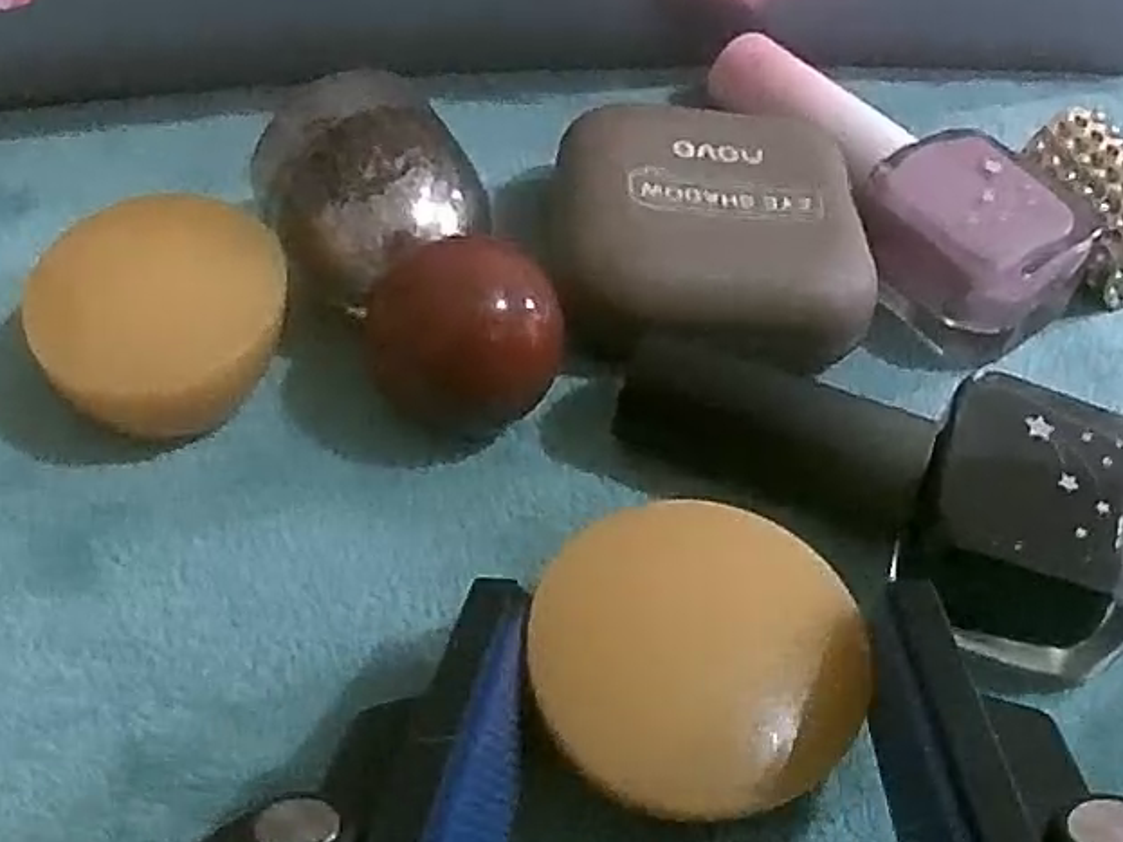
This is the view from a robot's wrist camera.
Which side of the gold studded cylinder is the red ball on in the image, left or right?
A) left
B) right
A
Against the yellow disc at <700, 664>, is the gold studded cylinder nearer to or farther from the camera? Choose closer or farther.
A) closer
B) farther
B
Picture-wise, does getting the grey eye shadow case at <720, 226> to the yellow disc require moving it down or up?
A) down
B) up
A
